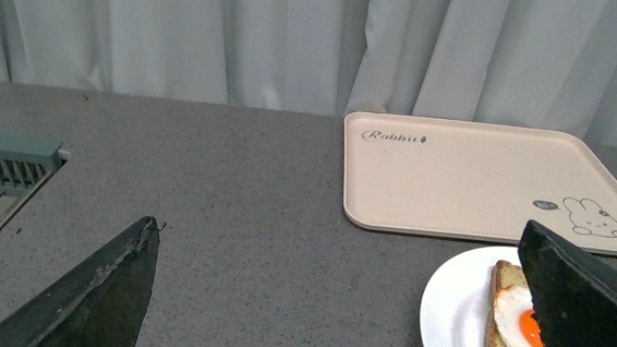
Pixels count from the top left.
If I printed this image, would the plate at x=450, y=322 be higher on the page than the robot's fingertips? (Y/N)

N

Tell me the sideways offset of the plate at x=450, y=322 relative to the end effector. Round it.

5 in to the right

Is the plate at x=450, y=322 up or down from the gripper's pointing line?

down

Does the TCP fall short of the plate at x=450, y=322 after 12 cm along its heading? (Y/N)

Y

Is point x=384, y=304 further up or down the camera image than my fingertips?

down

